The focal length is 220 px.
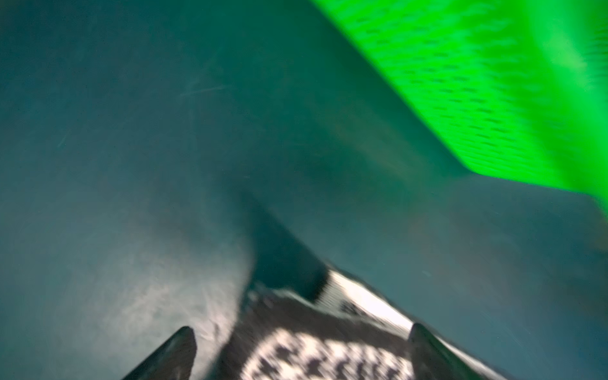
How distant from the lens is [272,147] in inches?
5.55

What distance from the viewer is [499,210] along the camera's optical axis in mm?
195

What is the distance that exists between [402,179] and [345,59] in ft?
0.295

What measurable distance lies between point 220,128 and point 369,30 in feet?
0.327

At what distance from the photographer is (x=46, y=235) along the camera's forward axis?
113 mm

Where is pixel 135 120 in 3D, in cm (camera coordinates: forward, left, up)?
(12.1, 9.4, 3.6)

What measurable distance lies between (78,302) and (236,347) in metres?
0.116

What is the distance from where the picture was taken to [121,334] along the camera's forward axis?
0.407ft

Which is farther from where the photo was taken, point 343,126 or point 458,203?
point 458,203

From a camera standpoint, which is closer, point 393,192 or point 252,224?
point 252,224

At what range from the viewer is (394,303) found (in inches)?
6.75

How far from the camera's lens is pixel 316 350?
0.152 m

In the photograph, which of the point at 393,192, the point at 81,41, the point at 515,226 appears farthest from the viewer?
the point at 515,226

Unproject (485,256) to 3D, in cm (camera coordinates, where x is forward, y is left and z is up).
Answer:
(19.4, -16.3, -5.6)

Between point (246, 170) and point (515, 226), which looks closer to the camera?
point (246, 170)

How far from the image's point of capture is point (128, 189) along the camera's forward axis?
0.122 meters

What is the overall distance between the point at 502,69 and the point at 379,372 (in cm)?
12.1

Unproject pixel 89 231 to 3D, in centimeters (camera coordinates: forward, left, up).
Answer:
(11.8, 11.9, -2.1)

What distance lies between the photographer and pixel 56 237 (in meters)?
0.114

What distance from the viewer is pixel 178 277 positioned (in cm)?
13.1

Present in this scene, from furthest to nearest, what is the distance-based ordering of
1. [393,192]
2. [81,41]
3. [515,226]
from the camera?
[515,226] > [393,192] > [81,41]

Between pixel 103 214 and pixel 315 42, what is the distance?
159 mm

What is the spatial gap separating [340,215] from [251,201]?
2.48 inches
